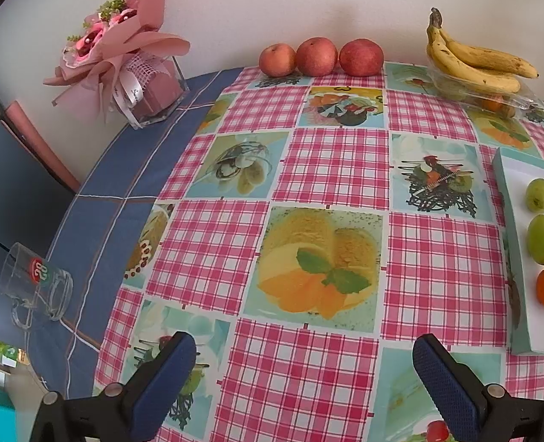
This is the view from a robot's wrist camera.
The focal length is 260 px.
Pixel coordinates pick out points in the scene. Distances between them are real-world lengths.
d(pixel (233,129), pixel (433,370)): 36.8 cm.
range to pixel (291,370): 17.7 cm.
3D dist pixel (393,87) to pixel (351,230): 28.4 cm.
